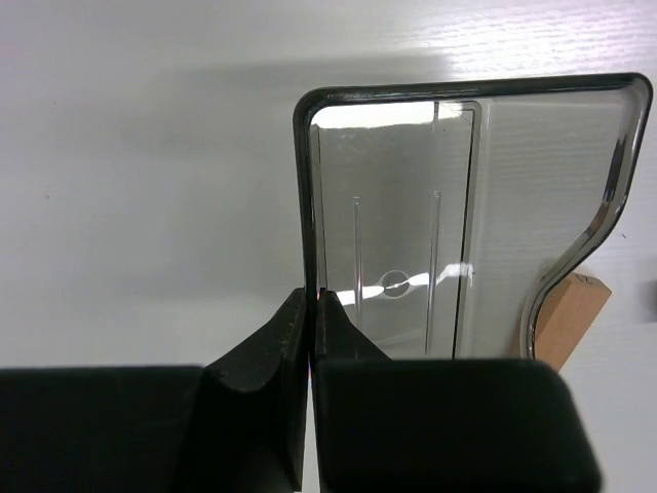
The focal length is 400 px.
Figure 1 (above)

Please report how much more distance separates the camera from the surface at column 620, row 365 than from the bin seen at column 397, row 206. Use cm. Around 10.1 centimeters
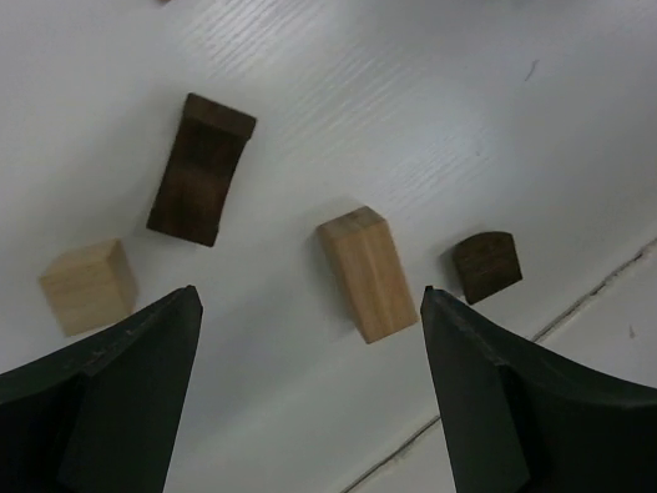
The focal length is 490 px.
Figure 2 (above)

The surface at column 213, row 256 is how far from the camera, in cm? Around 24.5 centimeters
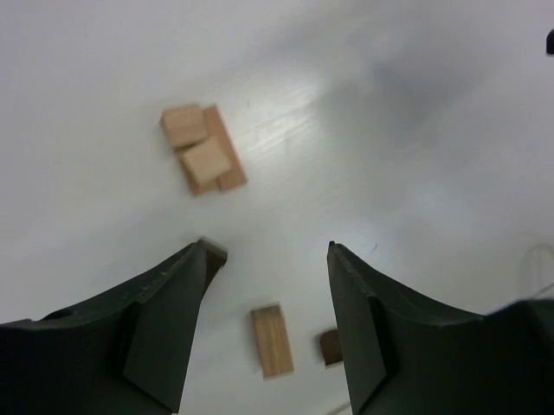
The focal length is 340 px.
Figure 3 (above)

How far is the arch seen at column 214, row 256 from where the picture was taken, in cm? Around 30.7 centimeters
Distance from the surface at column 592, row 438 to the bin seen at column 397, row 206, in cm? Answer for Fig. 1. Around 25.5 centimeters
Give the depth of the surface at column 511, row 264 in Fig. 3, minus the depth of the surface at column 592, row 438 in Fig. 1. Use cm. 9.5 centimeters
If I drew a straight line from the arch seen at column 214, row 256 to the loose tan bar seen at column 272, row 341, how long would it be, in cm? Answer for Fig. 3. Around 9.5 centimeters
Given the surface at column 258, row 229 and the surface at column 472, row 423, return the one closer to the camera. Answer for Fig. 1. The surface at column 472, row 423
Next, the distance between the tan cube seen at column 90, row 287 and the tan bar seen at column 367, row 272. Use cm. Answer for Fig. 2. Around 12.3 centimeters
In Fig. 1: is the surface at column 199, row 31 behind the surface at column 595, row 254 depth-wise Nope
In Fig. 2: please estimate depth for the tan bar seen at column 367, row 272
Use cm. Around 23.3 centimeters
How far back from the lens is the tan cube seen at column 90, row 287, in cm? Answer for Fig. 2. Around 20.7 centimeters
